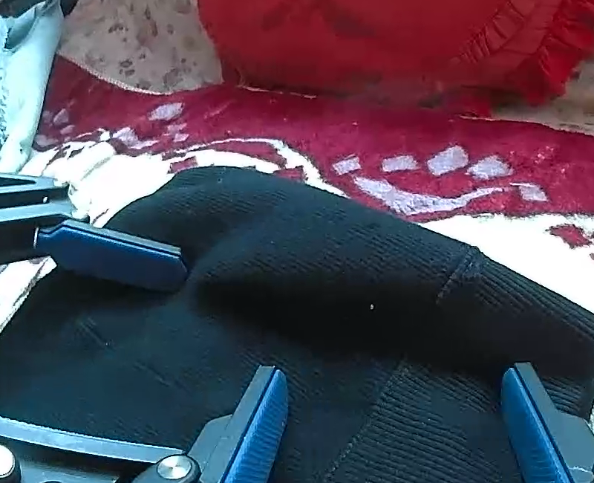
the point at (410, 54) distance to camera - 33.3 cm
the point at (168, 6) range from camera - 60.6 cm
the point at (139, 52) rearward offset from the point at (355, 98) - 27.8 cm
distance the point at (355, 98) to the point at (370, 354) - 29.6 cm
the point at (128, 361) depth - 14.5 cm
distance the point at (160, 123) to the point at (168, 6) - 34.2 cm
